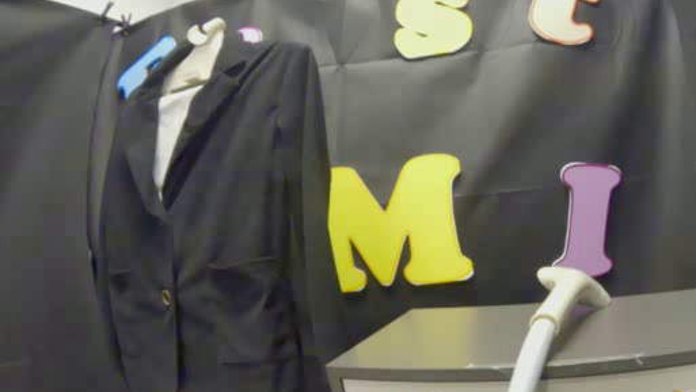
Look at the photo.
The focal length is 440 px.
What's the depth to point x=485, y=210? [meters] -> Roughly 0.932 meters.
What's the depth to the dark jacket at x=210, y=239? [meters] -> Roughly 0.603 meters.
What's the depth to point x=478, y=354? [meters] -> Roughly 0.429 meters.
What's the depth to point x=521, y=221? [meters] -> Roughly 0.914 meters.
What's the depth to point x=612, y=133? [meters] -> Roughly 0.862 meters.
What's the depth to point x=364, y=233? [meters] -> Roughly 0.986 meters.
